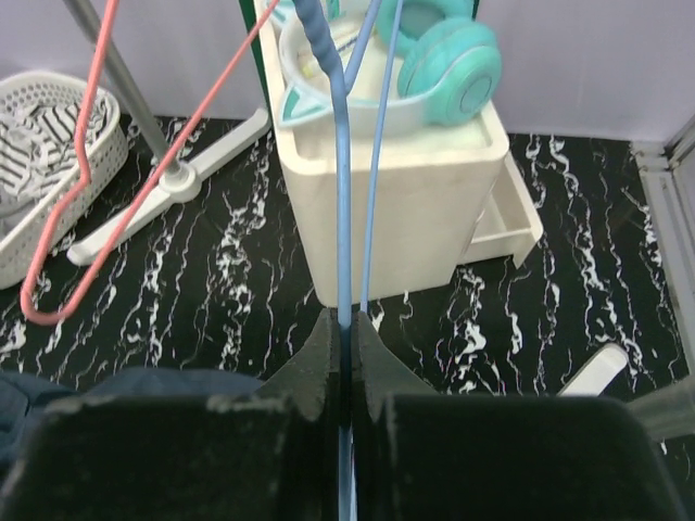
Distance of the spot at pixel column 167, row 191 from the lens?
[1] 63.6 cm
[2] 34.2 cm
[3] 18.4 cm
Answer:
[1] 63.6 cm
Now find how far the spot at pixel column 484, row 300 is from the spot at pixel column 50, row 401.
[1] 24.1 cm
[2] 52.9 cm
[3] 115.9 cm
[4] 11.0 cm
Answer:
[2] 52.9 cm
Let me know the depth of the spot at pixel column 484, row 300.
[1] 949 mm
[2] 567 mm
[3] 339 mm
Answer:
[2] 567 mm
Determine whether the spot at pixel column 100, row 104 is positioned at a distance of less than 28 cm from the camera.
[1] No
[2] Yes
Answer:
[1] No
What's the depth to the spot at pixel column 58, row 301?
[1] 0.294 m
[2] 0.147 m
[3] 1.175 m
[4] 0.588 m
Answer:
[4] 0.588 m
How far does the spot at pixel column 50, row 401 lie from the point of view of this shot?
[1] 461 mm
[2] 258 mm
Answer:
[1] 461 mm
